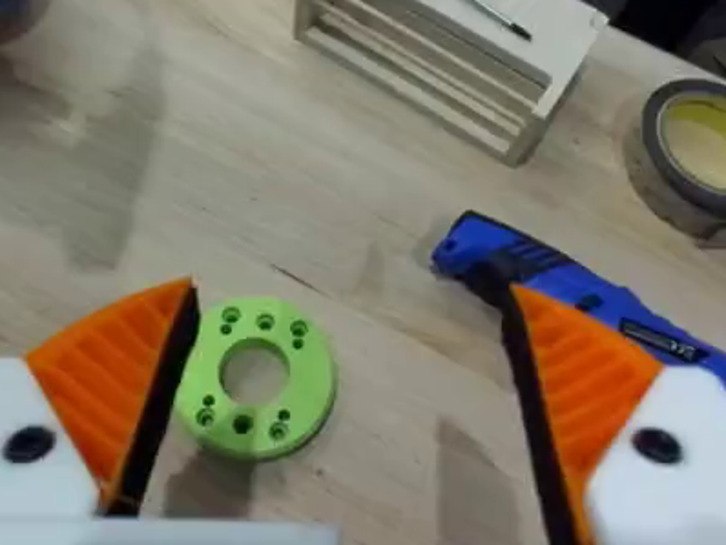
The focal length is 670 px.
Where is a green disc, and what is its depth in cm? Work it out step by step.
Pixel: (248, 432)
Opposite edges: (234, 457), (287, 305)
Apparent size = sqrt((287 - 234)^2 + (457 - 305)^2) = 161 px
Real size ≈ 8.5 cm
Depth = focal length * real size / apparent size = 670 * 8.5 / 161 = 35.4 cm
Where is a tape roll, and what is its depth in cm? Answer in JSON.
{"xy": [710, 155], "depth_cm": 47.6}
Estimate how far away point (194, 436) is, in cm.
35.6
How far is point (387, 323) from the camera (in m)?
0.396
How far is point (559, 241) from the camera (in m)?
0.434
